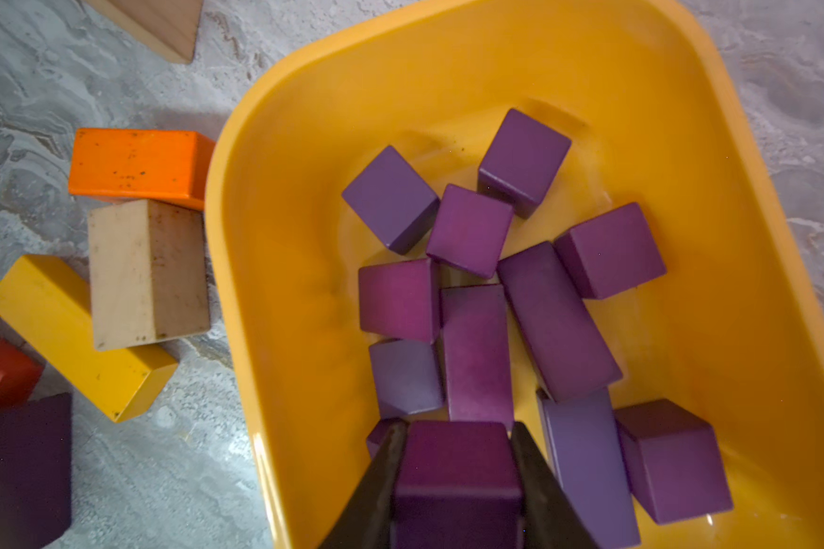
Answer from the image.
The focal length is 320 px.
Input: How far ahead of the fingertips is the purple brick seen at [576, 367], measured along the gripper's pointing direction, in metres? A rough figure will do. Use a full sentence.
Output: The fingertips would draw level with the purple brick seen at [576, 367] after a forward move of 0.04 metres.
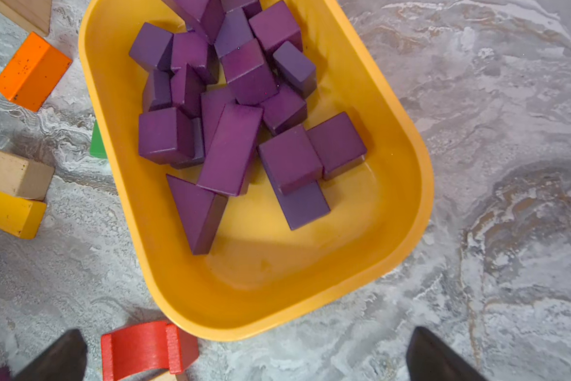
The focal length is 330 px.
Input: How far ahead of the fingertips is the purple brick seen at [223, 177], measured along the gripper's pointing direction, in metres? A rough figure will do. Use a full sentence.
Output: The fingertips would draw level with the purple brick seen at [223, 177] after a forward move of 0.13 metres.
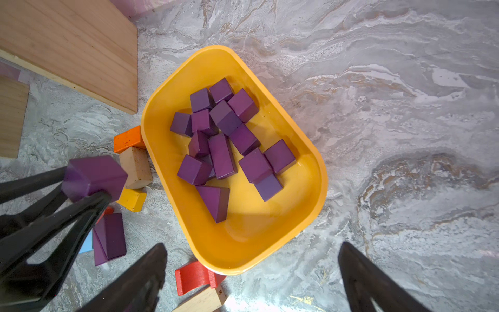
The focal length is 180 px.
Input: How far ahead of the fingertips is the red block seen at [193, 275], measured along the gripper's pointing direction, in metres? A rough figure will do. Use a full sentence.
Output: The fingertips would draw level with the red block seen at [193, 275] after a forward move of 0.08 metres.
